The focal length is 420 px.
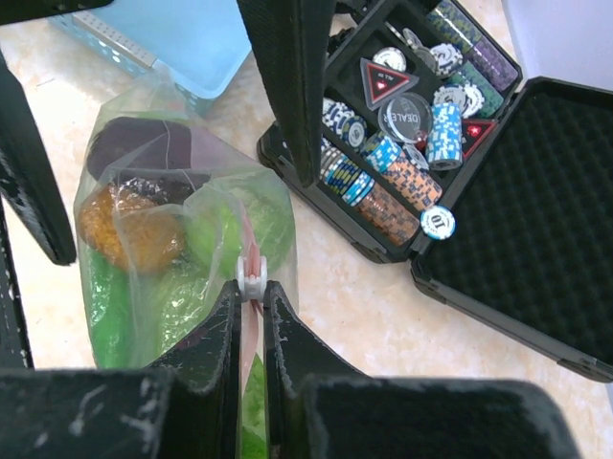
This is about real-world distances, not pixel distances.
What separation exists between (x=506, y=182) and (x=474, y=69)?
0.468 ft

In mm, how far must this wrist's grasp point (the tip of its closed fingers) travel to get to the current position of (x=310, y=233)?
343

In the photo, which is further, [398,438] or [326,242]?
[326,242]

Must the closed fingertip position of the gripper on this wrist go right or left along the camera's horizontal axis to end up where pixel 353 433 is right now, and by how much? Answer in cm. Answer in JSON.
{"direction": "right", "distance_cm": 2.2}

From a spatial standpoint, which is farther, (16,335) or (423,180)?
(423,180)

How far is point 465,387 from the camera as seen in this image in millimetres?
35

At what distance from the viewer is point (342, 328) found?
490 mm

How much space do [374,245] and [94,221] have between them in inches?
12.13

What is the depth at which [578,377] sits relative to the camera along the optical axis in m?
0.618

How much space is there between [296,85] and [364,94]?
0.392 meters

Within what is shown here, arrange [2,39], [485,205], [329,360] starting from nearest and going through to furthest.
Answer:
[329,360], [2,39], [485,205]

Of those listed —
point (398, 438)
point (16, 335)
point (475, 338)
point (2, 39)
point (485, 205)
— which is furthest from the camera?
point (475, 338)

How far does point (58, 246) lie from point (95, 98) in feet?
1.229

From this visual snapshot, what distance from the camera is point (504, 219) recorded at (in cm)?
49.8

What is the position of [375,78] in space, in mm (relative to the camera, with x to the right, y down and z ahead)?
(79, -175, 489)

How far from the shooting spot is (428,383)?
35 mm

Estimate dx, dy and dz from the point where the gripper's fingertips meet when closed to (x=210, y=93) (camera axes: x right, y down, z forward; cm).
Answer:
(-7.5, -15.3, 24.6)

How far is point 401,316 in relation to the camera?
0.522 m

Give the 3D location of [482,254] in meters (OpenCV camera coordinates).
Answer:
(0.195, 0.029, 0.481)

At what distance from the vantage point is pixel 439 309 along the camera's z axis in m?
0.544

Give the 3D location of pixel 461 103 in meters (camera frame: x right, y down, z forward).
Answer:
(0.181, -0.148, 0.506)

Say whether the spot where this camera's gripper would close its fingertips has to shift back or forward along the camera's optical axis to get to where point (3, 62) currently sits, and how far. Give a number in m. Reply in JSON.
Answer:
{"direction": "back", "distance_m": 0.037}

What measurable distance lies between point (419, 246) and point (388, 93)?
0.587ft

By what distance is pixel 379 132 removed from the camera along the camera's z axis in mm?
472

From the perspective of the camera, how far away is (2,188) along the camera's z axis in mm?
94

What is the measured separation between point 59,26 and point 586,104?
2.062 feet
